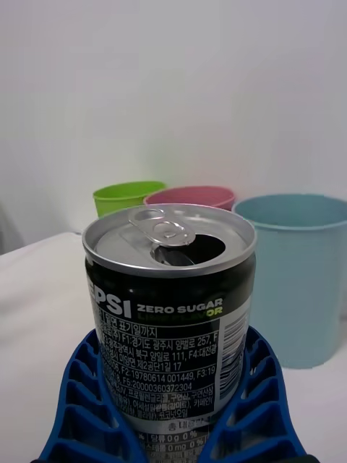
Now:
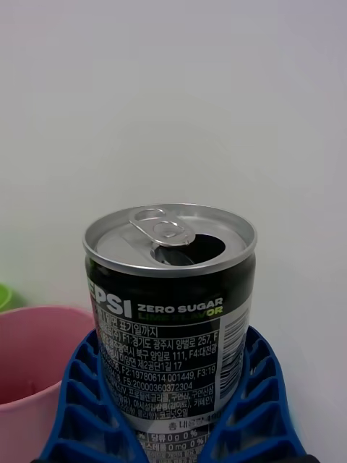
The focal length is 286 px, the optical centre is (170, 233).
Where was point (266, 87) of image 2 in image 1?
out of view
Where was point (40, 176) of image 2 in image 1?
[184, 94]
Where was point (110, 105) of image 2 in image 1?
[238, 33]
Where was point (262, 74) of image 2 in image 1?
out of view
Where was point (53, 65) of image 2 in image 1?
[196, 11]
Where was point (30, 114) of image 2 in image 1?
[178, 50]
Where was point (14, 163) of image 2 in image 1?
[164, 88]
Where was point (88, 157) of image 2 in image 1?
[220, 73]
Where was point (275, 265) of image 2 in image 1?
out of view
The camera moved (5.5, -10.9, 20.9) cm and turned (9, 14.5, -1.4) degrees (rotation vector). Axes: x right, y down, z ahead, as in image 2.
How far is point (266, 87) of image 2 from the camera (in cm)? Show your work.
Same point in image 1: out of view, so can't triangulate
Depth by eye ≈ 22.5 cm
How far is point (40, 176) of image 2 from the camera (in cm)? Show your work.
Same point in image 1: (184, 94)
Lens distortion: small
Corrected for the turn = (184, 94) rotated by (-9, -14.5, 1.4) degrees = (115, 144)
Parallax in x = 115 - 40 = 75 px
Pixels from centre = 115 - 170 = -55 px
Depth = (focal length * move right - pixels from centre * move ahead) / parallax = (286 * 5.5 - (-55) * 20.9) / 75 = (1573 - (-1149.5)) / 75 = 2722.5 / 75 = 36.3 cm
